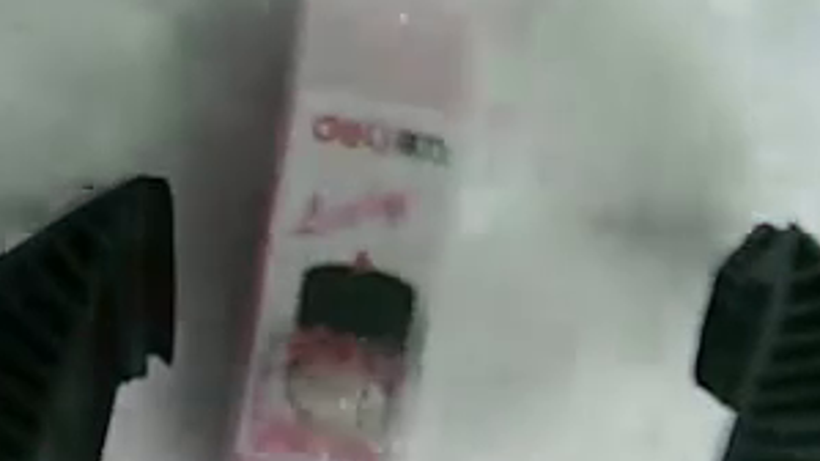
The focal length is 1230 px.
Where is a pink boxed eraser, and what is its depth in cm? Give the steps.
Location: (363, 215)
Edges: (256, 289), (424, 317)
Span in the image = √((424 - 256)² + (317 - 289)²) = 170 px
Real span ≈ 1.7 cm
Depth = focal length · real span / span in the image = 1230 · 1.7 / 170 = 12.3 cm
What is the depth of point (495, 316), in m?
0.133
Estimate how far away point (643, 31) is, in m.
0.126
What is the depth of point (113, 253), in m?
0.115
